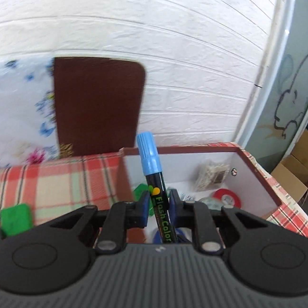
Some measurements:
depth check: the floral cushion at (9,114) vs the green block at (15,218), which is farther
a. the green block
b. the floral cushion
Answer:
b.
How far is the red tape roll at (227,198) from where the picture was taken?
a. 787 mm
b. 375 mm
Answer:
b.
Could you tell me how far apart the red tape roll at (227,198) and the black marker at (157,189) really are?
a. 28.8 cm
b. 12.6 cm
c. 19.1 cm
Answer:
a.
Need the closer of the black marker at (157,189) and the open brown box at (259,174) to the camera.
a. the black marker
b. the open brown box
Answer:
a.
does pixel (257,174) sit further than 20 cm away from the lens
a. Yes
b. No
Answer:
a.
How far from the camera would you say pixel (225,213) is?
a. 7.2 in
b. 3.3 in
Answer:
b.
